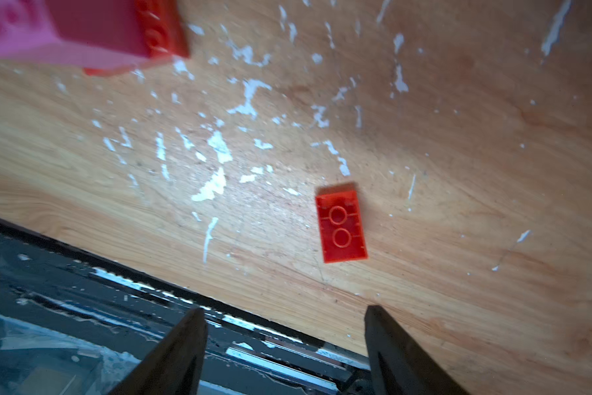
If rows were numbered upward starting from the bottom edge, which of the red lego brick @ (336,206) or the pink lego brick @ (86,33) would be in a lower-numbered row?
A: the pink lego brick
B: the red lego brick
B
Counting objects from the left edge of the photo, would the pink lego brick @ (86,33) be counted before the red lego brick @ (336,206)?
A: yes
B: no
A
Would a line sliding down from the top of the photo reach the red lego brick @ (336,206) before the pink lego brick @ (86,33)?
A: yes
B: no
B
Where would you grab the pink lego brick @ (86,33), its left or right side, to pull it in toward the middle of the image?
A: left
B: right
B
